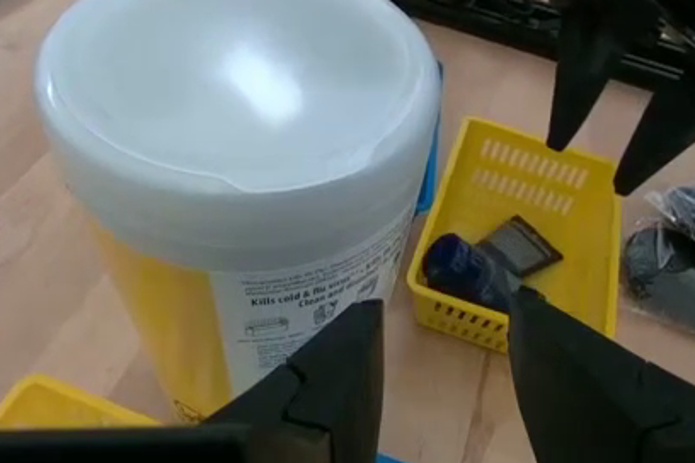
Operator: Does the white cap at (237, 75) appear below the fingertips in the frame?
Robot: no
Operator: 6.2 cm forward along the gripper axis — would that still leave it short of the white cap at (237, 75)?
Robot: no
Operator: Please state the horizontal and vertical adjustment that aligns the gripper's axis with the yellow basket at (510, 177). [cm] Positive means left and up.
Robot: (-7.5, -5.5)
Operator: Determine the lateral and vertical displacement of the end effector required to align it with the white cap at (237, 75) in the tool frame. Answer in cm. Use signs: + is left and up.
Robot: (4.9, 4.1)
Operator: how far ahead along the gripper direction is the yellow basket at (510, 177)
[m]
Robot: 0.287
